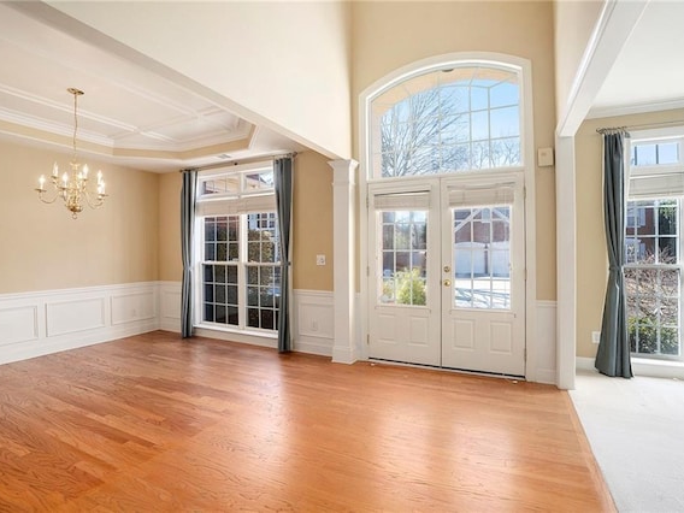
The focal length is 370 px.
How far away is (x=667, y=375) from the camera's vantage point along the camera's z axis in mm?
4004

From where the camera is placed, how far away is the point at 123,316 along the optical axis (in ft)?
19.8

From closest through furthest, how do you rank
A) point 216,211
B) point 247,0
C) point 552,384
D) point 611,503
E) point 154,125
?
point 611,503
point 247,0
point 552,384
point 154,125
point 216,211

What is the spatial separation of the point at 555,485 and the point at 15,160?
6.62 meters

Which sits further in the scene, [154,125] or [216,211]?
[216,211]

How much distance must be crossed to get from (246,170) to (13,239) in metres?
3.16

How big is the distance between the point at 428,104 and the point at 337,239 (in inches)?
77.6

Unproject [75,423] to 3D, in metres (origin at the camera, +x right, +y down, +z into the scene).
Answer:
(-2.18, 1.36, 2.98)

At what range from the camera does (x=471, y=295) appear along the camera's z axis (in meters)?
4.20

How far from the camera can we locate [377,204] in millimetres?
4629

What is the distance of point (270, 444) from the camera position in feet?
8.66

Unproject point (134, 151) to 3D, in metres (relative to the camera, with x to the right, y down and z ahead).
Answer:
(-3.13, -1.59, 5.51)

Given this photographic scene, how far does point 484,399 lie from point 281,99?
10.8 feet

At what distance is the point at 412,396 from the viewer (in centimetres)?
351

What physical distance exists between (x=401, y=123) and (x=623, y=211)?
264 centimetres

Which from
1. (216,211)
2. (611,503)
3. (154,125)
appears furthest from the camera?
(216,211)

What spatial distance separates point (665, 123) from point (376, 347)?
403 centimetres

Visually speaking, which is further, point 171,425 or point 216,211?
point 216,211

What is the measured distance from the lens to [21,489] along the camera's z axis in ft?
7.07

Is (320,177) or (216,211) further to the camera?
(216,211)

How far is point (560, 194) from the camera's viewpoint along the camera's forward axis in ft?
12.0

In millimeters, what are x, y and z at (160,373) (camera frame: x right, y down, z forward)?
(-2081, 1347, 4196)

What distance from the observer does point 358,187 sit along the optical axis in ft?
15.6
